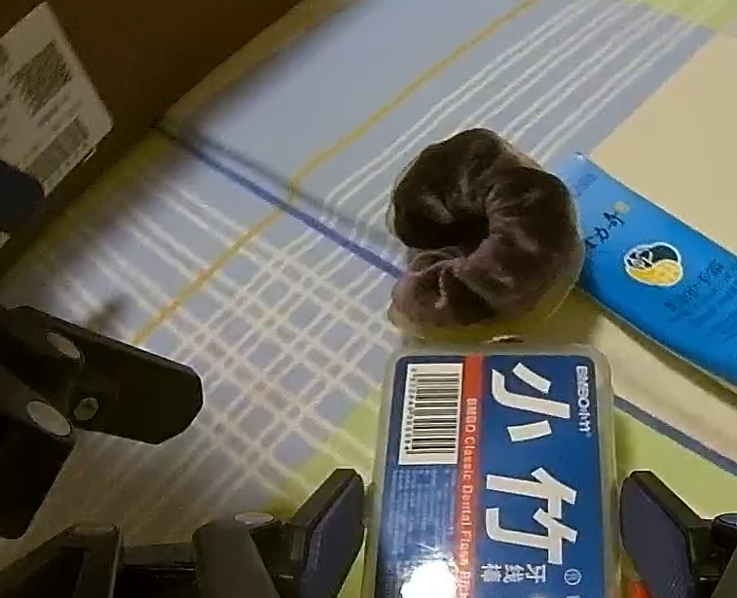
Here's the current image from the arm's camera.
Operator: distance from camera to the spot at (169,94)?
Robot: Around 11.5 inches.
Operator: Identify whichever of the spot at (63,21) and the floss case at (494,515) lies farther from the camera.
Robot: Probably the spot at (63,21).
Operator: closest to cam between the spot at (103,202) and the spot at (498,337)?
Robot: The spot at (498,337) is closer to the camera.
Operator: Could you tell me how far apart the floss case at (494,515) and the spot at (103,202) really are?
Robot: About 8.2 inches.
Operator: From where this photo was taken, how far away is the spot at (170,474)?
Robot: Around 7.9 inches.
